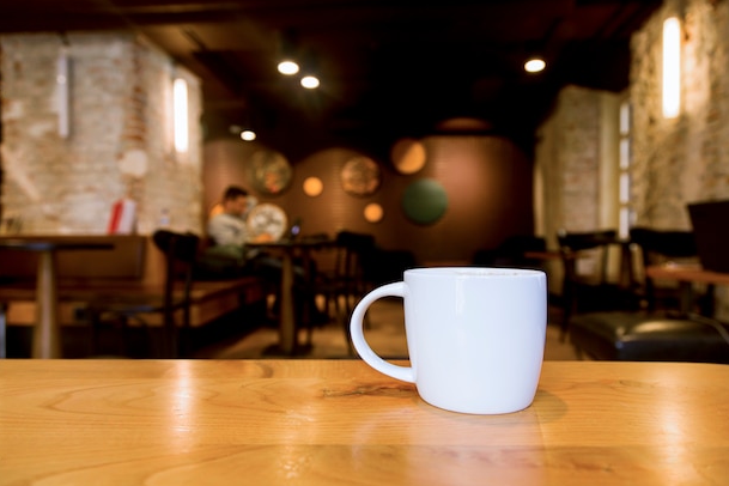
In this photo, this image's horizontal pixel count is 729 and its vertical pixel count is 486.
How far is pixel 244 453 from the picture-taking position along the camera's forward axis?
0.31 m

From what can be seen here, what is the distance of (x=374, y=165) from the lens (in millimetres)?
7846

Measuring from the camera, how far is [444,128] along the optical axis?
7.68m

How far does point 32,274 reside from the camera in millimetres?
3996

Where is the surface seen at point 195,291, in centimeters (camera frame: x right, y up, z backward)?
(-129, -37, -352)

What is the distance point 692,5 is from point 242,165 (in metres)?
6.52

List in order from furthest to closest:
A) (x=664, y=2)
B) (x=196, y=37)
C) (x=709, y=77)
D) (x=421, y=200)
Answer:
(x=421, y=200) > (x=196, y=37) > (x=664, y=2) > (x=709, y=77)

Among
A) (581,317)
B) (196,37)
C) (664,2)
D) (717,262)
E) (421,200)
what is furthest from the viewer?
(421,200)

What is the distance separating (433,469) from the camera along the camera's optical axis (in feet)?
0.93

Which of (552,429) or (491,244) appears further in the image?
(491,244)

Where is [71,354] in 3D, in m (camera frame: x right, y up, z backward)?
(-2.20, -0.84, -3.45)

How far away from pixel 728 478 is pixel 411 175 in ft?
25.3

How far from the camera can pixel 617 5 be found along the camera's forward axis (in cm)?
405

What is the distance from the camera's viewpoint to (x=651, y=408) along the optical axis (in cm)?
40

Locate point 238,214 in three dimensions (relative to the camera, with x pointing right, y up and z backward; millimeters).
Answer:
(-1269, 284, -4652)

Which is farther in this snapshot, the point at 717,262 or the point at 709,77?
the point at 709,77

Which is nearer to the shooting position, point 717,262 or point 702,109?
point 717,262

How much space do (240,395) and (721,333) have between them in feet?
6.64

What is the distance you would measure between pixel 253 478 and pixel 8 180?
5331 mm

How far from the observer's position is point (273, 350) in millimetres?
3709

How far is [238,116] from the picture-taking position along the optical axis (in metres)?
7.77

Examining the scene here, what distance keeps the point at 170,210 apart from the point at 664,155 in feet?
15.5

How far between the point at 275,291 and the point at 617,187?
4.69m
